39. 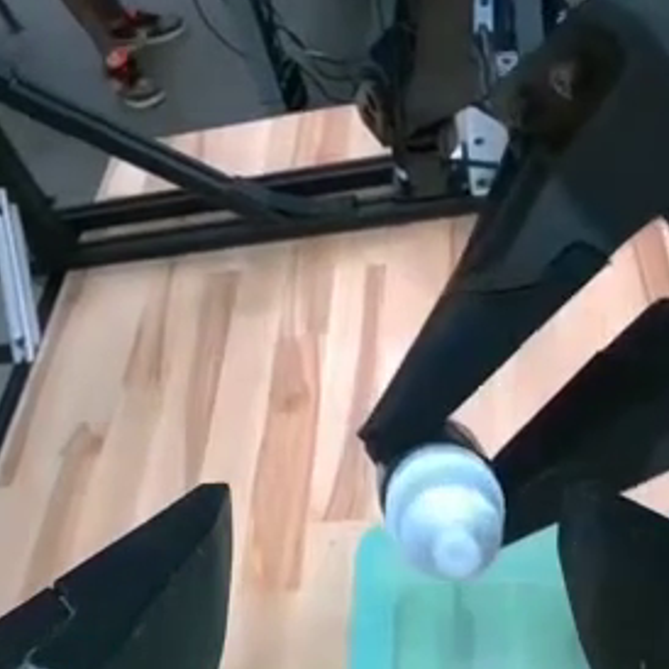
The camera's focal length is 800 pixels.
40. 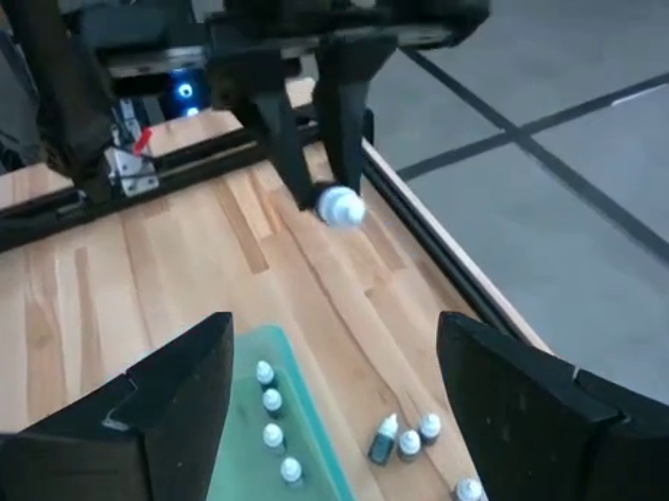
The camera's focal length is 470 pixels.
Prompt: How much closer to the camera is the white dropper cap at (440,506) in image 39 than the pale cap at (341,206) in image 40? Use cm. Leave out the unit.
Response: 8.5

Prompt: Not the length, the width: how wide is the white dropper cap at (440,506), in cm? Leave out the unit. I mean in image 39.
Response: 1.7

